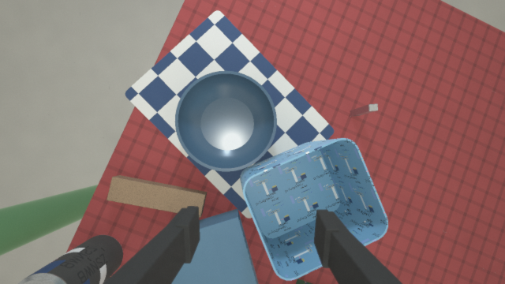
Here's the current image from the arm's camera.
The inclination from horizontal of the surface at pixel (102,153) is 0 deg.
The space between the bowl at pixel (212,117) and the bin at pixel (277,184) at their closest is 0.004 meters.
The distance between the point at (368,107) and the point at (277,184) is 0.190 meters.
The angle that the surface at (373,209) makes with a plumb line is 0 deg.
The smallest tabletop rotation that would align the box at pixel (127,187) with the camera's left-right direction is 12 deg.
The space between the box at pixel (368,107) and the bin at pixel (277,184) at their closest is 0.080 meters.
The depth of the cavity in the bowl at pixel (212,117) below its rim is 0.039 meters.
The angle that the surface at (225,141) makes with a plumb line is 90 deg.
